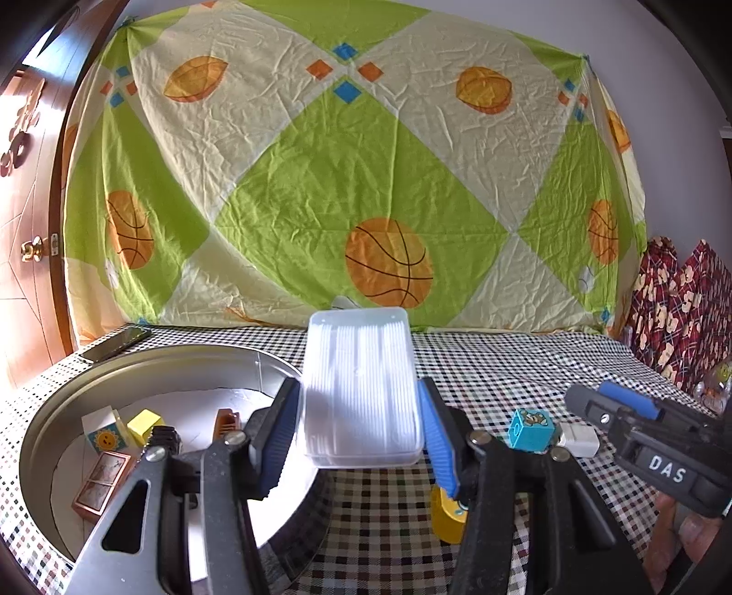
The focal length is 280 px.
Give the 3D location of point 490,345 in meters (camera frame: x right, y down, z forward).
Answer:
(0.248, 0.061, 0.481)

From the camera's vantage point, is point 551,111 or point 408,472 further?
point 551,111

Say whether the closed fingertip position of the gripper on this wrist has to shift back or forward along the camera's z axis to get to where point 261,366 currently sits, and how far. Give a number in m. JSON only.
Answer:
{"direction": "forward", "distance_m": 0.142}

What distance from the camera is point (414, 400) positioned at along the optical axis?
0.371 feet

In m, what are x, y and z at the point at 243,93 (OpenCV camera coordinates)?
(-0.202, -0.386, 0.348)

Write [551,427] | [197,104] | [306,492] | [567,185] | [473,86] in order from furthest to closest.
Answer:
[567,185] → [473,86] → [197,104] → [551,427] → [306,492]

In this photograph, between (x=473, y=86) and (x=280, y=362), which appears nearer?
(x=280, y=362)

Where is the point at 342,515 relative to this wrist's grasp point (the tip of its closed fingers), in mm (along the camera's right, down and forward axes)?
(-10, 109, 31)

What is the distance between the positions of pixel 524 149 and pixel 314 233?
0.447 m

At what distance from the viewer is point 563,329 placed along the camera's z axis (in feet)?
1.716

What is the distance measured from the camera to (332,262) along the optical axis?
0.457m

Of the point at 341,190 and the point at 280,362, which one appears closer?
the point at 280,362

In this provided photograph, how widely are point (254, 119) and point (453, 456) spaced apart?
1.694 ft

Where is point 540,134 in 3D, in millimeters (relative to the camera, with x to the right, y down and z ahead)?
(383, -373, 402)

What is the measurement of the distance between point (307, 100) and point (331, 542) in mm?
562

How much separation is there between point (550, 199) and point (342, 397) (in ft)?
1.921

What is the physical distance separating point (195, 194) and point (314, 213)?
0.225 metres

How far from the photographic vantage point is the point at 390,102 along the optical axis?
14.90 inches

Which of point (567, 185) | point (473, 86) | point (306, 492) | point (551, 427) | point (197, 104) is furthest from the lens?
point (567, 185)

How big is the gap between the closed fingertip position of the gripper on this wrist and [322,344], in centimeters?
2.6

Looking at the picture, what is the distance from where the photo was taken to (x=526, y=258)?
0.476m

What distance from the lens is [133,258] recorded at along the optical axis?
0.407 meters

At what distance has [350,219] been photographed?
43.6 centimetres

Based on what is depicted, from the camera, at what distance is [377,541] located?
0.140m

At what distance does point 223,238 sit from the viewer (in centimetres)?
44.2

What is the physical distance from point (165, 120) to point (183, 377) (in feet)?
1.546

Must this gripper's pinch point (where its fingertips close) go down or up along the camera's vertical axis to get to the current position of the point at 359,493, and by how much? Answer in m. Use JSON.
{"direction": "down", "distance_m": 0.104}
